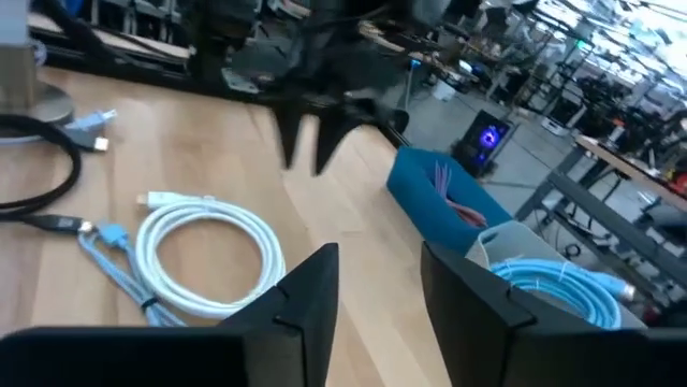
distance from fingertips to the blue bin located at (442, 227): 0.384 m
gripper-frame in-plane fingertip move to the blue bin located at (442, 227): 0.121 m to the right and 0.152 m down
